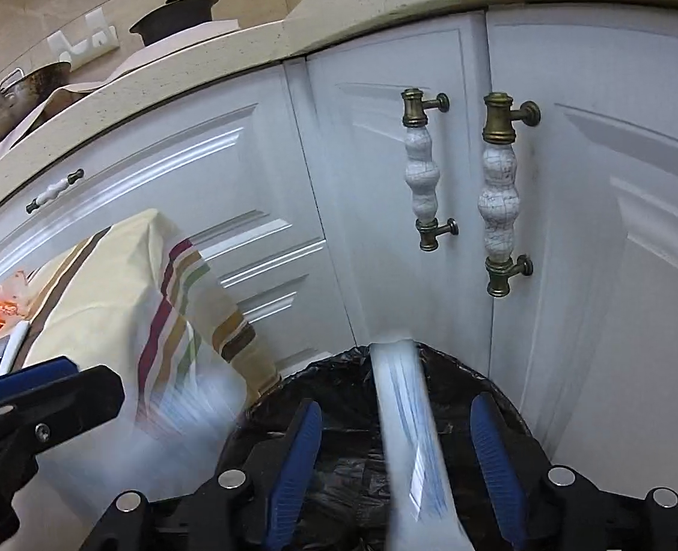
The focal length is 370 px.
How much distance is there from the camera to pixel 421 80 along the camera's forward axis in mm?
228

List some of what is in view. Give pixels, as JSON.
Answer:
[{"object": "white milk-powder sachet", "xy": [419, 464]}]

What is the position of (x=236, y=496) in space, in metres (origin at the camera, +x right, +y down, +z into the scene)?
(-0.023, 0.045, 0.066)

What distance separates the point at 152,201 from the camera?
1.684 ft

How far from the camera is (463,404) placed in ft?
1.044

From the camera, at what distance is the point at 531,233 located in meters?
0.190

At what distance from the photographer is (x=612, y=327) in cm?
14.5

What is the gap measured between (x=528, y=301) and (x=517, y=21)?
0.169m

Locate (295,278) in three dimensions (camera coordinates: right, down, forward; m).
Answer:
(-0.079, 0.005, 0.667)

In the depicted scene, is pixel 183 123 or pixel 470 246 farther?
pixel 183 123

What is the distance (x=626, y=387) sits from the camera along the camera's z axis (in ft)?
0.463

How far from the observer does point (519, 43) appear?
0.455 ft

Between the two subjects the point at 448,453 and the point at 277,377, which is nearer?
the point at 448,453

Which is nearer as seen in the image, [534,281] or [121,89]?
[534,281]

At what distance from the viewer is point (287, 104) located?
20.33 inches

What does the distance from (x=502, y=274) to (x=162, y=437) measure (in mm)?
237

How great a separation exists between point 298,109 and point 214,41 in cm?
17.3

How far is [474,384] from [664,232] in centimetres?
23.4
